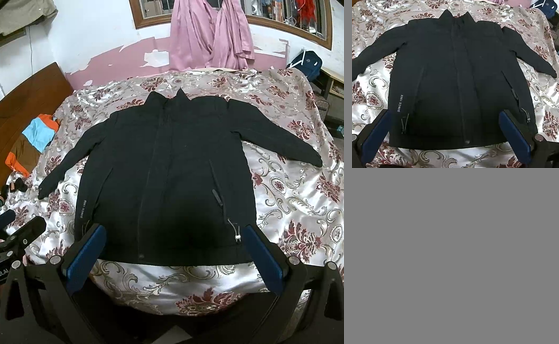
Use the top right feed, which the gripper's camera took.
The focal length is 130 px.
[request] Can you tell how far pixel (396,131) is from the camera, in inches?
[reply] Depth: 12.9 in.
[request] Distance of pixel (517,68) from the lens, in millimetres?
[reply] 511 mm.
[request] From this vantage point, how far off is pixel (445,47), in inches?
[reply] The depth is 20.2 in.
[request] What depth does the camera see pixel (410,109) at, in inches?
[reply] Its depth is about 14.0 in.
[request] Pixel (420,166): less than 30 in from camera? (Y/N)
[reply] Y
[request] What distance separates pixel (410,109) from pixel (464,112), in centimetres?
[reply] Straight line: 16.0 cm.
